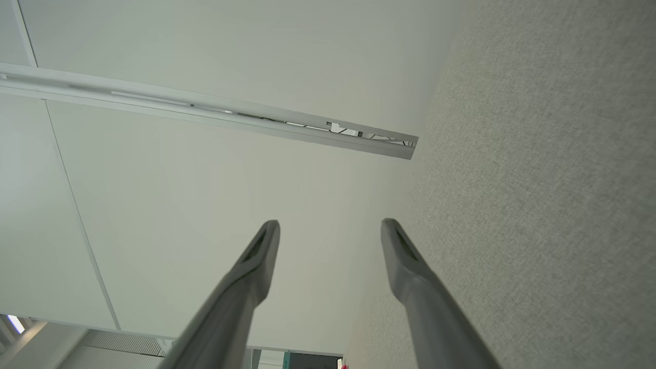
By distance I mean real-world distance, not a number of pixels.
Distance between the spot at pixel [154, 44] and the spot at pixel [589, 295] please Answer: Roughly 0.832 m.
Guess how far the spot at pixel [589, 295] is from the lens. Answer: Roughly 0.126 m.
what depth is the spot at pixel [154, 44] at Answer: Roughly 0.584 m.
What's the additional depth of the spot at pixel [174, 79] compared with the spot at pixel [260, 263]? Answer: Roughly 0.543 m.
